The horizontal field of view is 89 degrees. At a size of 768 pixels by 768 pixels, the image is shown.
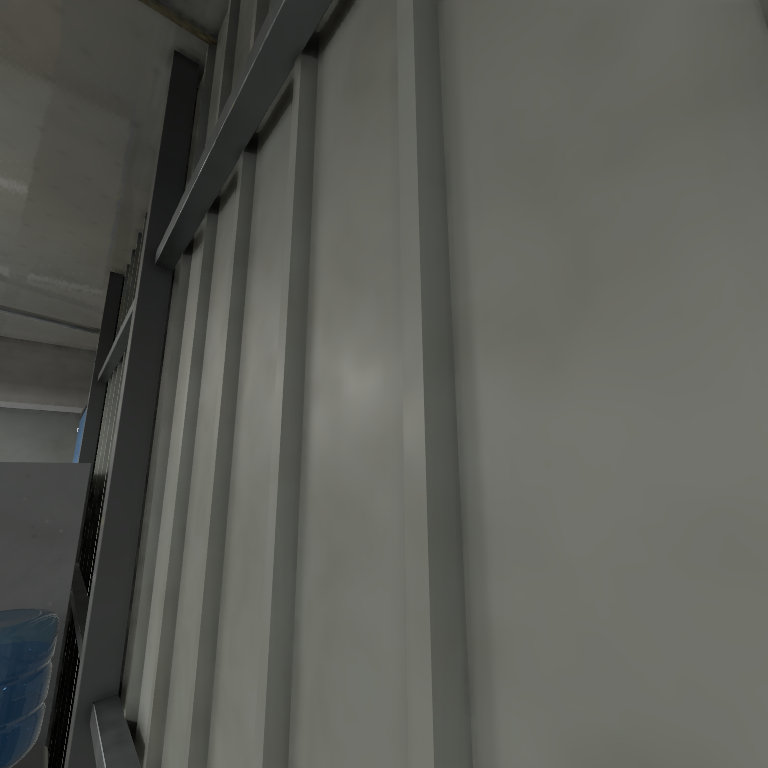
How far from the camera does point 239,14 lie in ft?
3.483

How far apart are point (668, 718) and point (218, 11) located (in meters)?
1.778

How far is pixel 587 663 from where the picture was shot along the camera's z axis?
0.635 ft

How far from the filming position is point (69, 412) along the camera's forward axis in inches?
166.02

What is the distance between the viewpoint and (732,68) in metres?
0.182

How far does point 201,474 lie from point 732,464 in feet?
2.513

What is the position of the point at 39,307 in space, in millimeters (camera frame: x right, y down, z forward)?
(-2928, -650, 3328)

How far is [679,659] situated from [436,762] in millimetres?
154

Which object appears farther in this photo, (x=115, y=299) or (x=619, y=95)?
(x=115, y=299)

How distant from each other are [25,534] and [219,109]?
1.460 meters

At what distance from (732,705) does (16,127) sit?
2.495m

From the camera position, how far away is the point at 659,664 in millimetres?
172

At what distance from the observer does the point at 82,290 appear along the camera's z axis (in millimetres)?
3026

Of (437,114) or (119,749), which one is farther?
(119,749)

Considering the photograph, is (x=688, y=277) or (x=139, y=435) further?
(x=139, y=435)

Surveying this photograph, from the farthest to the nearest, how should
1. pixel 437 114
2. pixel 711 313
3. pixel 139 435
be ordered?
pixel 139 435 → pixel 437 114 → pixel 711 313

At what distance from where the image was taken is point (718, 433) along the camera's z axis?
0.168 meters

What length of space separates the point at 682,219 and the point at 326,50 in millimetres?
588

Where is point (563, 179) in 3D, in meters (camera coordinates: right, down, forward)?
(0.111, -0.126, 0.241)

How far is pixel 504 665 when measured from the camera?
0.226m

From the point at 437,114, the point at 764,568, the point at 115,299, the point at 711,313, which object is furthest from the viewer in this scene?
the point at 115,299

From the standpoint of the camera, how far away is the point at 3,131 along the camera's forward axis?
1.628 m

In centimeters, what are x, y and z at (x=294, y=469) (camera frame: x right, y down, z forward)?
(-10.1, 9.7, 44.3)
